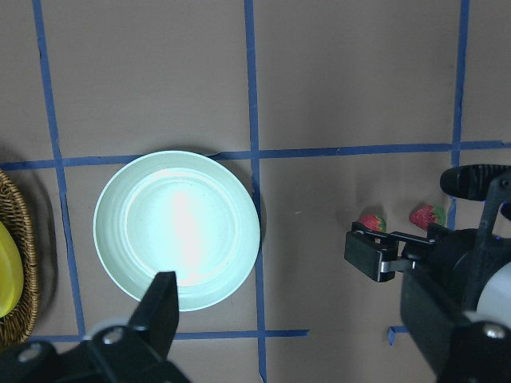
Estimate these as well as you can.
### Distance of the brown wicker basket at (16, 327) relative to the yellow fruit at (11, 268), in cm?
8.8 cm.

